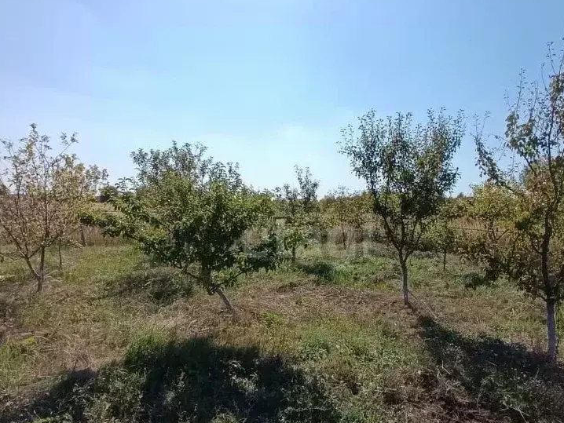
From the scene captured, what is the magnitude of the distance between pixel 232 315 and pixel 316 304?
1.81 m

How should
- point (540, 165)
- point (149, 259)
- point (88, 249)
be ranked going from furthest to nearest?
point (88, 249) > point (149, 259) > point (540, 165)

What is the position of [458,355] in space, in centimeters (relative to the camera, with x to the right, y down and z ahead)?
(258, 212, 504)

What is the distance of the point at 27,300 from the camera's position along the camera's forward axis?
7.61m

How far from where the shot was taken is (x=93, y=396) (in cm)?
414

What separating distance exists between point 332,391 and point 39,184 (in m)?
7.84

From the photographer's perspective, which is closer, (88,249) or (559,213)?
(559,213)

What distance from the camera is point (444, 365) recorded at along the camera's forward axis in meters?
4.72

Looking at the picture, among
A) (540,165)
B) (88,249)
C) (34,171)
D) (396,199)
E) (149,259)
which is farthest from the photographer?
(88,249)

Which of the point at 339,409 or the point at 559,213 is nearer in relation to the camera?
the point at 339,409

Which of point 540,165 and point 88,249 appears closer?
point 540,165

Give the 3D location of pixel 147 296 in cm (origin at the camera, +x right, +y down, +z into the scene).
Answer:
(-283, 183, 788)

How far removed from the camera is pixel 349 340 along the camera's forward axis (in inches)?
210

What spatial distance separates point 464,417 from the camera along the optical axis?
12.5 feet

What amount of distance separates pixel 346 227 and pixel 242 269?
984 cm

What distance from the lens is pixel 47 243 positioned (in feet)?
28.4

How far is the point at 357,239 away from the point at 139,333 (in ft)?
34.1

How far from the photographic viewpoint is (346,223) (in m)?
14.6

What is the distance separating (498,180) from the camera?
5.08m

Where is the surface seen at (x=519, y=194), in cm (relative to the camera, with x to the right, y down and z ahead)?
(327, -23, 486)

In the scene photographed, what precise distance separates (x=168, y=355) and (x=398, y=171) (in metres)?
5.16

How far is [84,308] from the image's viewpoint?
7.05m

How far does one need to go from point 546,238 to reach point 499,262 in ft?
2.58
